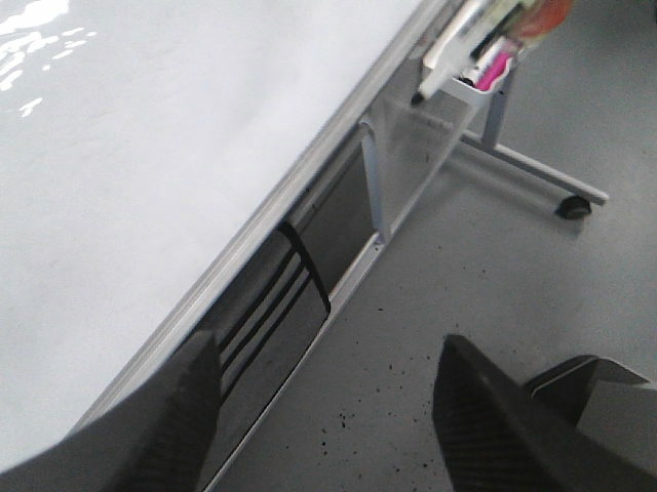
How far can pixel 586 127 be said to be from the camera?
1.311 m

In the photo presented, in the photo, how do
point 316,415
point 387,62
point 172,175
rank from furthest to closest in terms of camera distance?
point 316,415 > point 387,62 > point 172,175

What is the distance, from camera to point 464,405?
95 millimetres

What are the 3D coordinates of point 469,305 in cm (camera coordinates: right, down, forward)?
(31.9, 18.3, 115.1)

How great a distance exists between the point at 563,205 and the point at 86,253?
3.788 feet

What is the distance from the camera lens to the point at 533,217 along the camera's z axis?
4.018 feet

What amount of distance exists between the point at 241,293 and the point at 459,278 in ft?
2.670

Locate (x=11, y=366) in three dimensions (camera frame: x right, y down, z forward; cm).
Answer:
(-17.6, 7.8, 28.4)

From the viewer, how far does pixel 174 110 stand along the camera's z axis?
313 mm

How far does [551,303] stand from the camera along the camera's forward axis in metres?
1.135

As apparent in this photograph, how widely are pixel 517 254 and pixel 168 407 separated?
1207 millimetres

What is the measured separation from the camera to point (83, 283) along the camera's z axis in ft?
0.982

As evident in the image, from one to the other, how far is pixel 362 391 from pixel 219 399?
40.74 inches

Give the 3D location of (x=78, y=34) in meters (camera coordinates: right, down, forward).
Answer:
(-0.135, -0.103, 0.275)

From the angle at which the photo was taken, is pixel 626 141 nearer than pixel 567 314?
No

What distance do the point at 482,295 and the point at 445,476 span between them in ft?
1.270

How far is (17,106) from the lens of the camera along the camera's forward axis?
26.5 cm

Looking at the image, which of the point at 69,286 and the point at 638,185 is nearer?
the point at 69,286

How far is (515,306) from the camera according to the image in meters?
1.141

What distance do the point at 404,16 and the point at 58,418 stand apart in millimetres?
377

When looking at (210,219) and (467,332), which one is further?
(467,332)

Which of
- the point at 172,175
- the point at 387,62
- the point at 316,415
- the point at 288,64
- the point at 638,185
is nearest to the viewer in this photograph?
the point at 172,175

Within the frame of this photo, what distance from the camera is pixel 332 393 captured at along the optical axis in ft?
3.600
